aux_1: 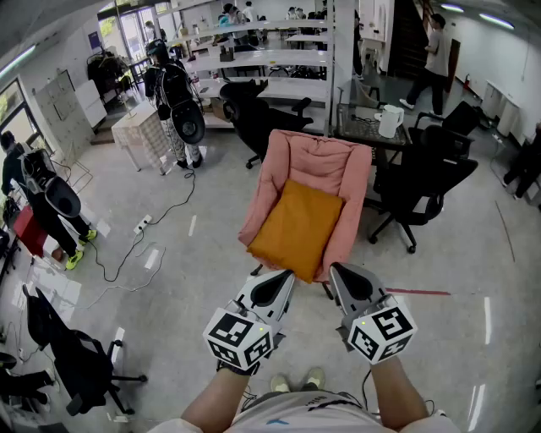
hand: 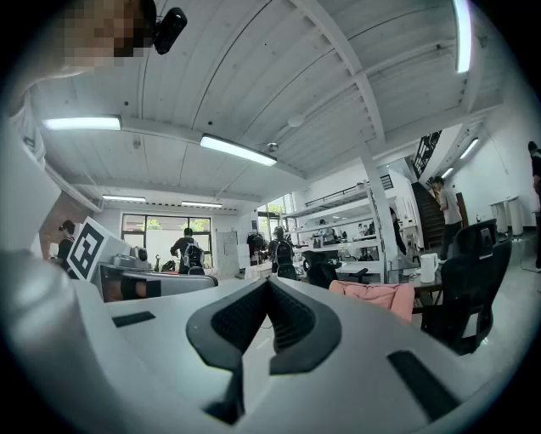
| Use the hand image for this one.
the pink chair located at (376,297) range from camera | 0.65 m. |
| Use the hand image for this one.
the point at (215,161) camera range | 2.34 m. |
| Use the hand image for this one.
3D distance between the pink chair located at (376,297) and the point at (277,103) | 2.20 m. |
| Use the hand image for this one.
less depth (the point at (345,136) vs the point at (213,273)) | The point at (345,136). |
